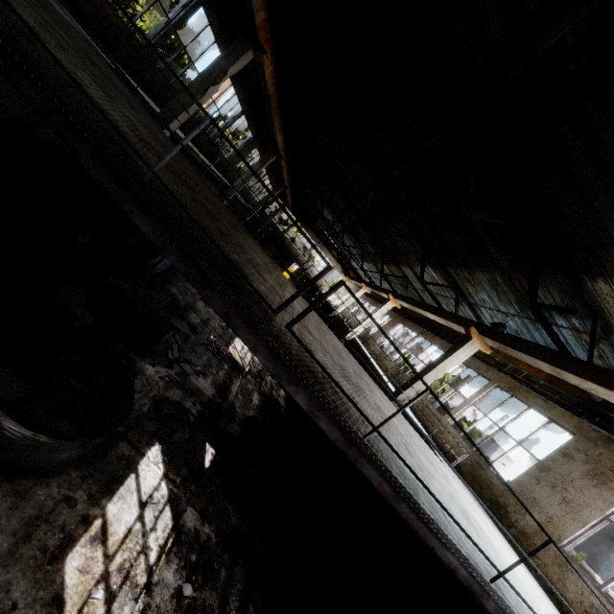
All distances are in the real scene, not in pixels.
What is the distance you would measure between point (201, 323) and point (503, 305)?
38.9 ft

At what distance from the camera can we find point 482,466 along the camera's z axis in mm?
10344

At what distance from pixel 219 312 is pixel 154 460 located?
5073 millimetres

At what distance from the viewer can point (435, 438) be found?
12695mm

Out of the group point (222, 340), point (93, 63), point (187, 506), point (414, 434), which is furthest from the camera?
point (222, 340)

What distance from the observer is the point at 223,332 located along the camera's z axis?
13305 mm

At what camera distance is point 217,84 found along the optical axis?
31.7 ft

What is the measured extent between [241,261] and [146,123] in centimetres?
345

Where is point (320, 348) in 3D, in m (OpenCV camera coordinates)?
(0.18, 0.54, 3.94)

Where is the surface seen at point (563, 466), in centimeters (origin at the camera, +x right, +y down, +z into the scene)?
(727, 452, 870)

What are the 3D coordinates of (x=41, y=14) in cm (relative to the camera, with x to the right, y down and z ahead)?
(-315, -347, 365)

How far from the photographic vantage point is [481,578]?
2.68 m

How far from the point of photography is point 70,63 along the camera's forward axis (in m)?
3.04

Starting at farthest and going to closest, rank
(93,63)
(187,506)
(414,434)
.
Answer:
(414,434), (187,506), (93,63)

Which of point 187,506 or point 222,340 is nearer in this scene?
point 187,506

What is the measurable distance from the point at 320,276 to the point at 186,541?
567 cm

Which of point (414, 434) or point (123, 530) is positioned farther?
point (414, 434)

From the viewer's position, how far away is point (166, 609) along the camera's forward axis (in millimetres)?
4332

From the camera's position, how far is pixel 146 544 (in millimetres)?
4703

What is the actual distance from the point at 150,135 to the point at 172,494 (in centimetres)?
604

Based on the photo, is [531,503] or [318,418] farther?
[531,503]

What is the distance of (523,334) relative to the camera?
12.3 m

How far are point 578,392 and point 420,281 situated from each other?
22.9 ft
